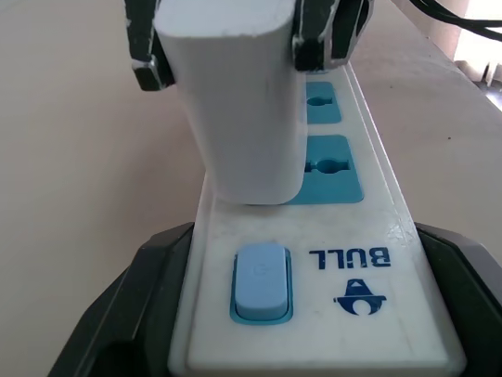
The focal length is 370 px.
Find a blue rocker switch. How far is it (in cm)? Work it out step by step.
Pixel: (261, 281)
Edge pixels: (261, 243), (261, 320)
Apparent span = 320 − 243 = 77 px
Physical span ≈ 1.7 cm
Distance = focal length × physical span / apparent span = 370 × 1.7 / 77 = 8.2 cm
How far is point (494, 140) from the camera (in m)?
0.173
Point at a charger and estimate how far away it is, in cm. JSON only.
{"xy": [237, 97], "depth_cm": 6.3}
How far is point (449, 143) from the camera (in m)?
0.173
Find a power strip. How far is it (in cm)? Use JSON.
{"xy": [314, 291], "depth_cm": 7.8}
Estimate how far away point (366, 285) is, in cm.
7.8
